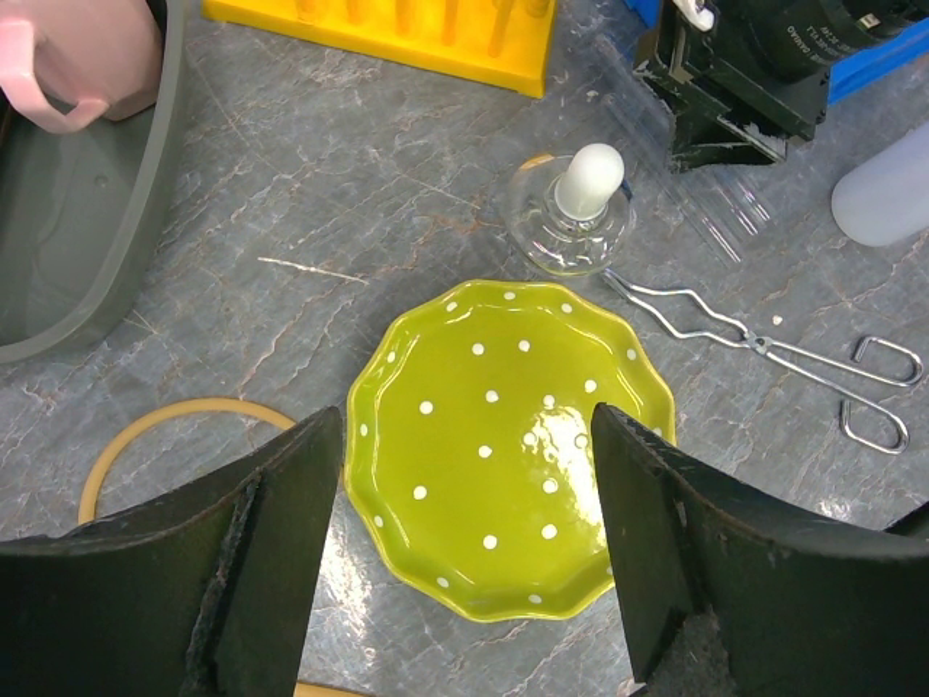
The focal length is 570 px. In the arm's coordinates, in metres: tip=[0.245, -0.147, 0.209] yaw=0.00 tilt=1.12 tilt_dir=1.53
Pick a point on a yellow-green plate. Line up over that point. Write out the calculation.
Yellow-green plate: at (472, 485)
Going straight down, the gripper lands at: (439, 459)
Gap right in the picture: about 0.019 m
Gap up in the picture: about -0.015 m
Picture right, in the arm's axes = (cos(yaw), sin(yaw)) = (cos(0.00), sin(0.00)) = (1.000, 0.000)
Picture up, in the arm's axes = (-sin(yaw), cos(yaw)) = (0.000, 1.000)
Move = gap right * picture right + gap up * picture up = 0.019 * (1.000, 0.000) + (-0.015) * (0.000, 1.000) = (0.019, -0.015) m
Goal = tip + move = (0.245, -0.147) + (0.019, -0.015) = (0.264, -0.162) m
Length of the move = sqrt(0.019^2 + (-0.015)^2) = 0.024 m
Already lined up (within 0.02 m)? 0.024 >= 0.02, so no
